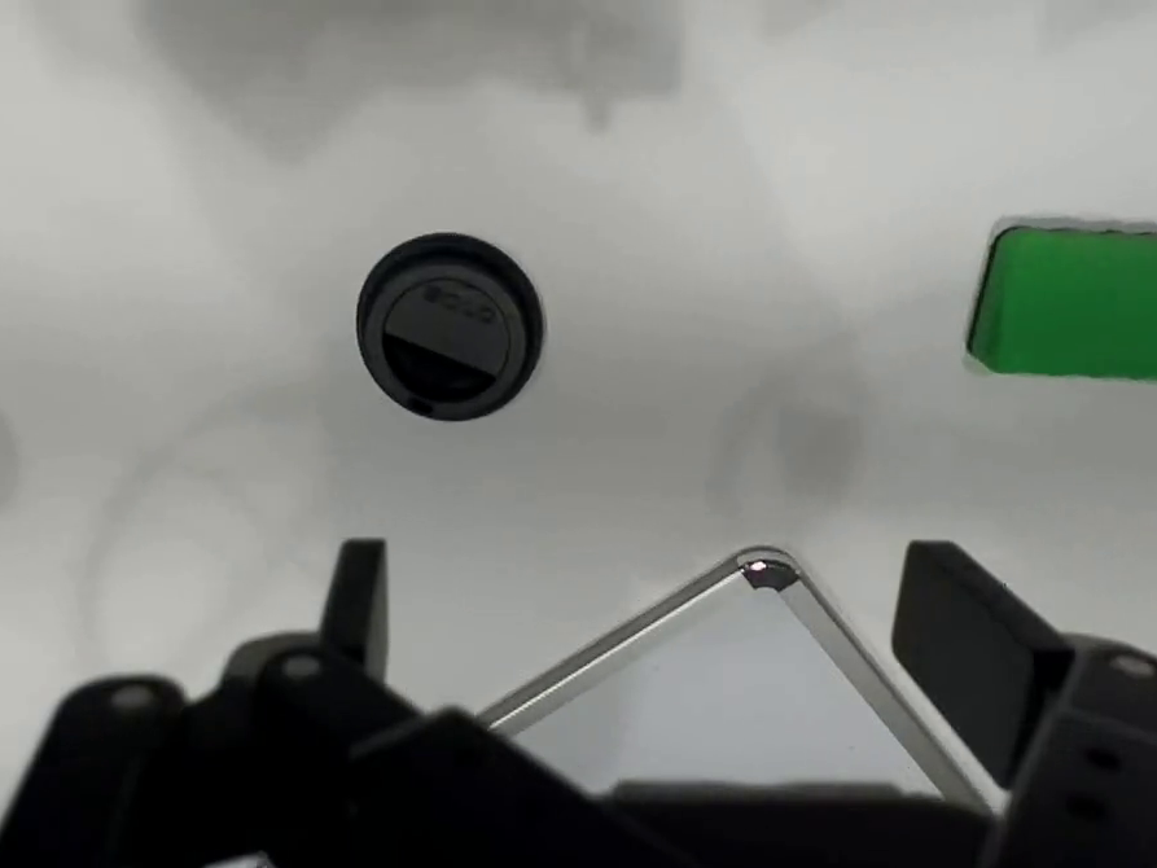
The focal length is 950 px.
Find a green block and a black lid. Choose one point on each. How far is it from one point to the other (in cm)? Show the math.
Green block: pixel (1126, 303), depth ≈ 37.4 cm
Black lid: pixel (448, 325), depth ≈ 40.4 cm
Offset in the image plane ≈ 26.7 cm
Depth offset = 40.4 − 37.4 = 3.0 cm
Total distance = √(offset in the image plane² + depth offset²) = √(26.7² + 3.0²) = 26.9 cm
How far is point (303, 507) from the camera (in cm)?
45.0
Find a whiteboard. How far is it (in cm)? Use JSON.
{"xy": [726, 700], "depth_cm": 48.0}
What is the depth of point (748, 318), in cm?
40.0
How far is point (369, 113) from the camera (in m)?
0.375
